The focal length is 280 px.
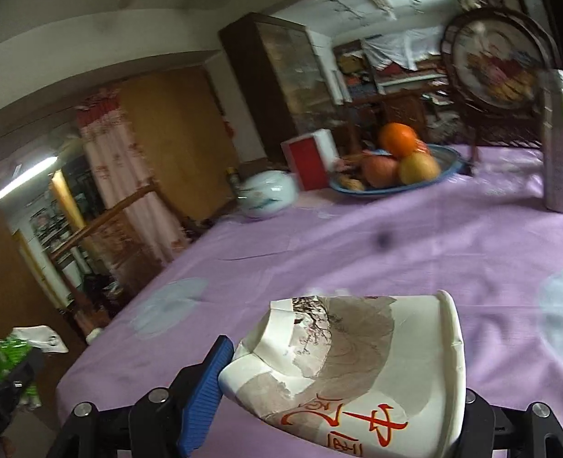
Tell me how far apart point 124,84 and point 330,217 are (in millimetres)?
2108

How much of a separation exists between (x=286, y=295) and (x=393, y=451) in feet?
0.946

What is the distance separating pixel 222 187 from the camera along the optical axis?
2549 mm

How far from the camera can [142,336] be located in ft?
1.209

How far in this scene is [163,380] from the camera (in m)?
0.267

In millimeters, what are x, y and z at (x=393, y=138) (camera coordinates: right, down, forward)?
(204, -177, 484)

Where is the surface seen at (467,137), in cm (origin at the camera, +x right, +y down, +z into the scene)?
(36.2, -20.0, 45.6)

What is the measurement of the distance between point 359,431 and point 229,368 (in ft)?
0.160

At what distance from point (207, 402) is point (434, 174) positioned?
1.704ft

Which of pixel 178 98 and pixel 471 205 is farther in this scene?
pixel 178 98

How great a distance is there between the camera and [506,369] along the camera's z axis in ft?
0.451

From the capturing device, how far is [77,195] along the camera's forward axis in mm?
3062

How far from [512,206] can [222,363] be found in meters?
0.432

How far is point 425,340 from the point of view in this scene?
0.262 feet

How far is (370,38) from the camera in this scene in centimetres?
388.6

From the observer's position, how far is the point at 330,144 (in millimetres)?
690

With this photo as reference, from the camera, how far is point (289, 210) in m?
0.609

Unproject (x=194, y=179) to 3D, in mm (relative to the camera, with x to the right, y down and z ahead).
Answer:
(-735, -425, 2280)

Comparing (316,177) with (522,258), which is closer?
(522,258)

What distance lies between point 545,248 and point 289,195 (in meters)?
0.520

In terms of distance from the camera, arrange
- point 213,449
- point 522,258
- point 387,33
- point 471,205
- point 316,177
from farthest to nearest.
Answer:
point 387,33, point 316,177, point 471,205, point 522,258, point 213,449

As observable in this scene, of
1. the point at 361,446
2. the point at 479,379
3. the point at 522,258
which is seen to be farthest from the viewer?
the point at 522,258
